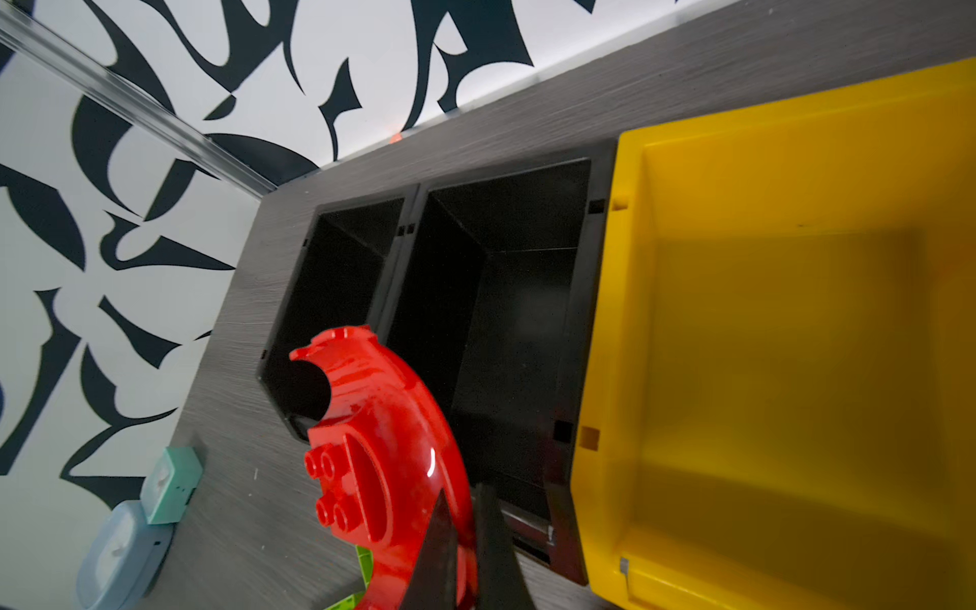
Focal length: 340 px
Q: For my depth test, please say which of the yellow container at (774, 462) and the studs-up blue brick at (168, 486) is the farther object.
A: The studs-up blue brick is further away.
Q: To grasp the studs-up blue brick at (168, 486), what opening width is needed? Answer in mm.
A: Maybe 56 mm.
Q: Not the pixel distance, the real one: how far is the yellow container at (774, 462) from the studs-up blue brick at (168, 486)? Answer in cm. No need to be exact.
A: Approximately 54 cm.
